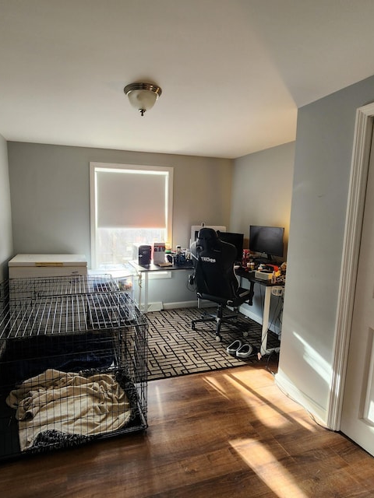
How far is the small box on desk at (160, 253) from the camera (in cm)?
369.5
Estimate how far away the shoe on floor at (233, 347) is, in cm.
296.5
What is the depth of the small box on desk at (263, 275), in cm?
280.6
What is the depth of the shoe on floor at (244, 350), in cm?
288.3
